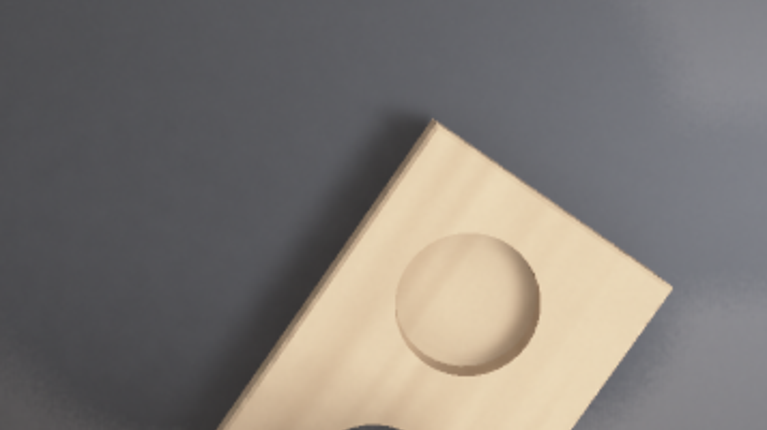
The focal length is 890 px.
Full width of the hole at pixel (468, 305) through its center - 1.8 cm
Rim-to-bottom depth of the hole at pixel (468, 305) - 0.4 cm
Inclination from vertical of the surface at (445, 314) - 90°
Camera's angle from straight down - 10°
